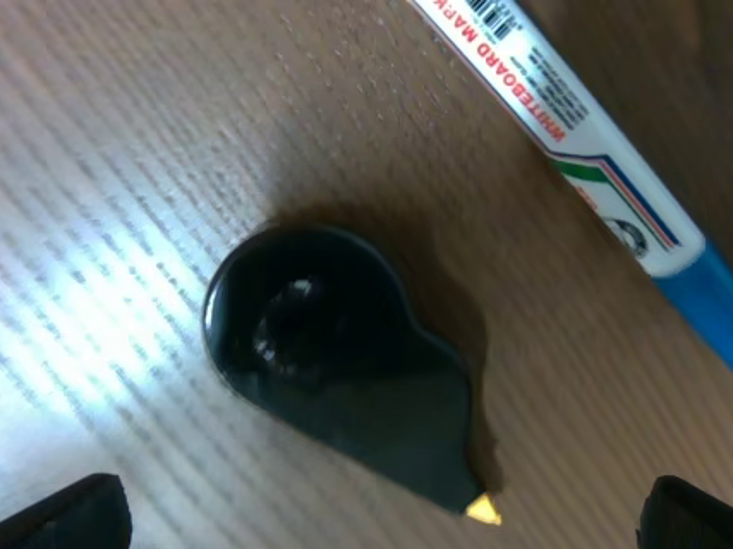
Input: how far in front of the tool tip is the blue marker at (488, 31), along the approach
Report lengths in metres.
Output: Around 0.057 metres
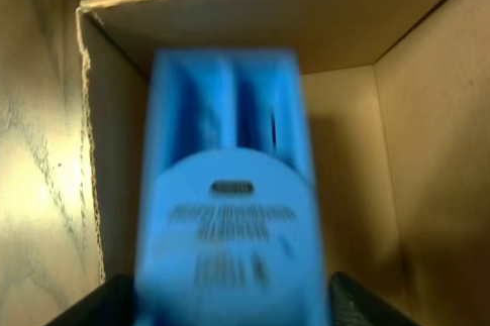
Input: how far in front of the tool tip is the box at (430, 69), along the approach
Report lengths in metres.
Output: Around 0.076 metres
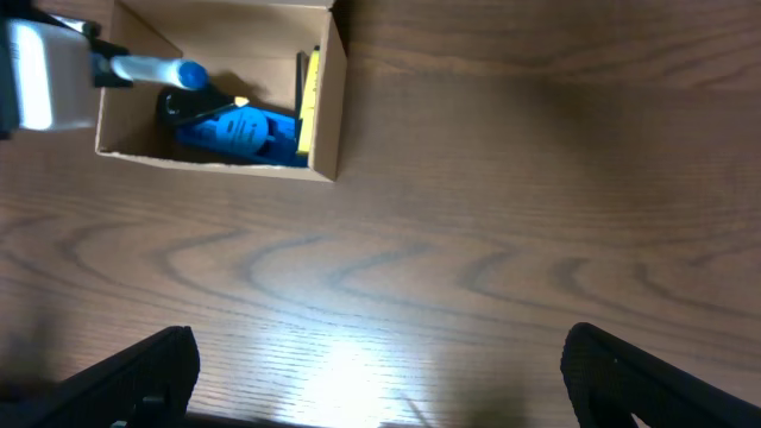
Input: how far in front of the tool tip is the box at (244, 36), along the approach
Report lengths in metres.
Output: Around 0.339 metres
